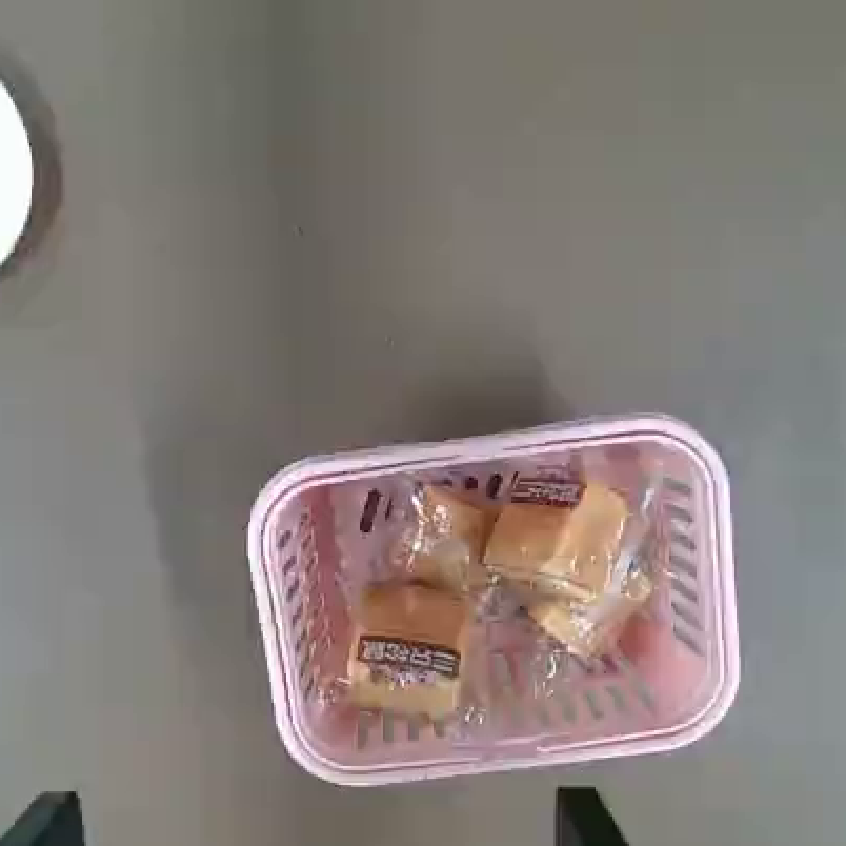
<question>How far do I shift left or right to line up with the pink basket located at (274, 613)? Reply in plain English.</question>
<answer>The lateral move that lines the hand up with the pink basket located at (274, 613) is 4.8 cm left.</answer>
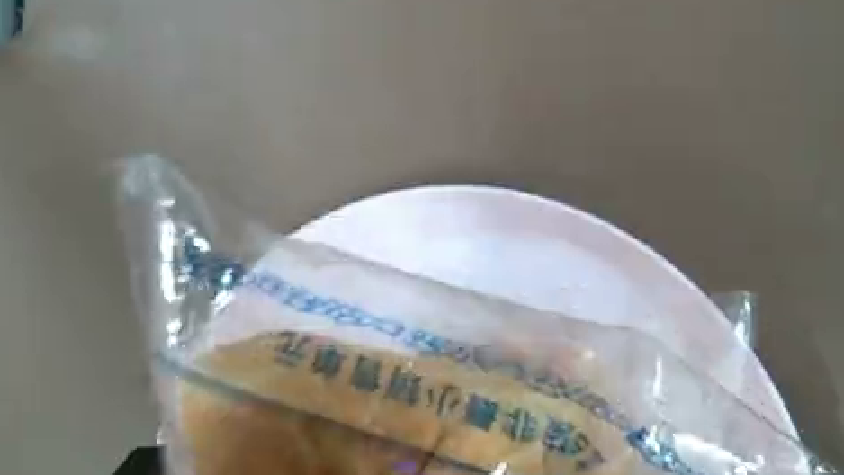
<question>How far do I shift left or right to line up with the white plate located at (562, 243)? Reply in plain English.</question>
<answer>The lateral move that lines the hand up with the white plate located at (562, 243) is 4.8 cm right.</answer>
